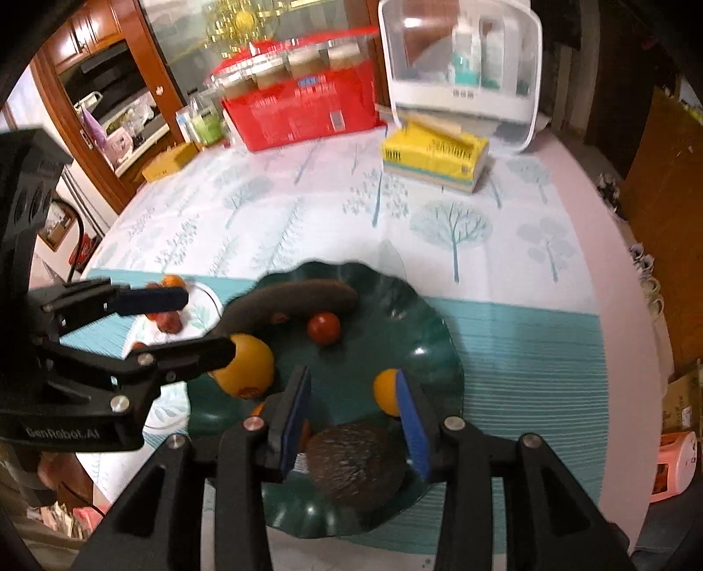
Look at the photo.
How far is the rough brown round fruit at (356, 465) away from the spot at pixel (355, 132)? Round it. 53 cm.
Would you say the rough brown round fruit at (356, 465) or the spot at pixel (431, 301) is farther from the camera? The spot at pixel (431, 301).
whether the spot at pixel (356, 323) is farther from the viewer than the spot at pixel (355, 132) No.
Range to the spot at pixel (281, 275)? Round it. 26 cm.
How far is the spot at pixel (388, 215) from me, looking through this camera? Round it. 31 cm.
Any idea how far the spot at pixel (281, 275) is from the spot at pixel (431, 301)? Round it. 15 cm.
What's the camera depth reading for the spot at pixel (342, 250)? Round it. 30 cm.
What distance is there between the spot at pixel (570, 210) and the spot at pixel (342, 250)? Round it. 33 cm.
